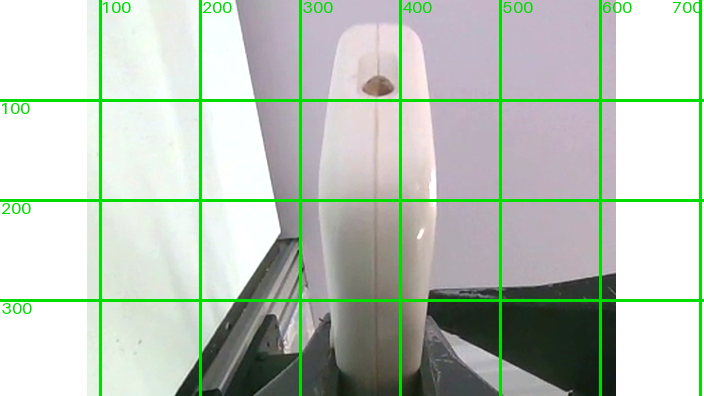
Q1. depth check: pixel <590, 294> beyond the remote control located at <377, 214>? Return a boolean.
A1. True

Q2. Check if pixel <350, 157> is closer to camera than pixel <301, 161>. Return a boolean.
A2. True

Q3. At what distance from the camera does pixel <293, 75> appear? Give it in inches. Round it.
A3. ~29 inches

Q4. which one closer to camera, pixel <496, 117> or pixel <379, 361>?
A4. Pixel <379, 361>

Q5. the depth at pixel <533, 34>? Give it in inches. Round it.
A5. ~27 inches

